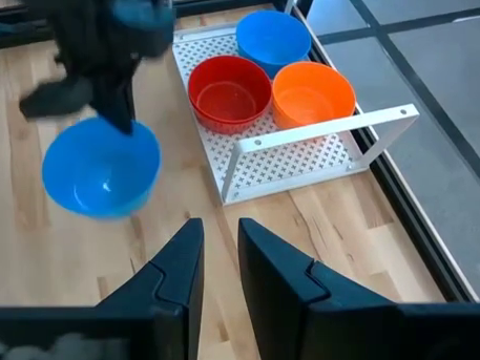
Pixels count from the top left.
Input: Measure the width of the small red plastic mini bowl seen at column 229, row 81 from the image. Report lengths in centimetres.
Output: 11.9 centimetres.
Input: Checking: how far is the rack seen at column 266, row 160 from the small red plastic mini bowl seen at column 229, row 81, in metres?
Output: 0.139 metres.
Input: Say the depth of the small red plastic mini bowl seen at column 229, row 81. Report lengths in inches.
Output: 20.9 inches.
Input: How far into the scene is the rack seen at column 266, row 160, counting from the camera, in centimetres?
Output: 49.1 centimetres.
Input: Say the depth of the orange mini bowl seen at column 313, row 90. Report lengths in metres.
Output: 0.529 metres.
